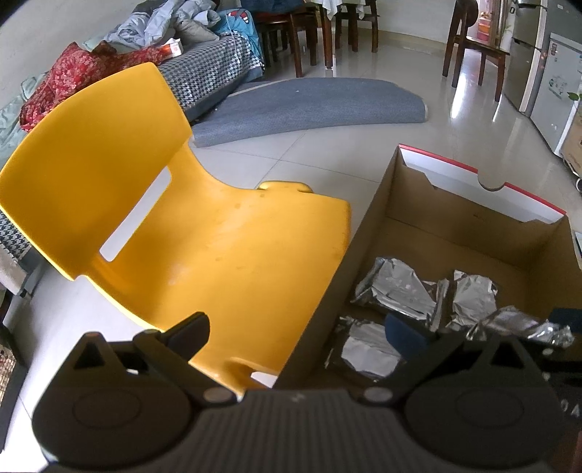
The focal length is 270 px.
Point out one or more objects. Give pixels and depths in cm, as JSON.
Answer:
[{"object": "grey rug", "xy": [309, 106], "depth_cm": 96.6}, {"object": "yellow plastic chair", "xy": [204, 247], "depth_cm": 37.0}]

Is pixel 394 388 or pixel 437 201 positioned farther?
pixel 437 201

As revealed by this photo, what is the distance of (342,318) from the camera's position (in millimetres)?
259

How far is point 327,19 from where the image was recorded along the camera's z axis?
1.302m

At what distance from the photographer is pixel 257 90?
117.5cm

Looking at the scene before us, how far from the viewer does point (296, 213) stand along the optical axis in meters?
0.377

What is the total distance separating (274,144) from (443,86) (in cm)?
140.1

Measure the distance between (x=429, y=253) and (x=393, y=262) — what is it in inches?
2.88

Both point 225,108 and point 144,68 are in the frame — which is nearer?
point 144,68

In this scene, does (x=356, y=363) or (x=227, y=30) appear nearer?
(x=356, y=363)

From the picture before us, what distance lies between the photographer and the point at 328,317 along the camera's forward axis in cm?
21.2

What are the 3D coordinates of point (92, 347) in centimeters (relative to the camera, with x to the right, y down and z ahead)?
(-7.3, 3.5, 7.1)

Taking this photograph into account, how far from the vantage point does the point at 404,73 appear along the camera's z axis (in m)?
1.538

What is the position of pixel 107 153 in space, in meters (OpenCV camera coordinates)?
(-0.231, -0.117, 0.253)

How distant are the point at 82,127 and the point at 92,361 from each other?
28.5 centimetres

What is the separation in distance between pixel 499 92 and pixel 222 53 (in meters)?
1.835

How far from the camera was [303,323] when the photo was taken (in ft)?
0.944

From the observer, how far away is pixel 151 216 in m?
0.364
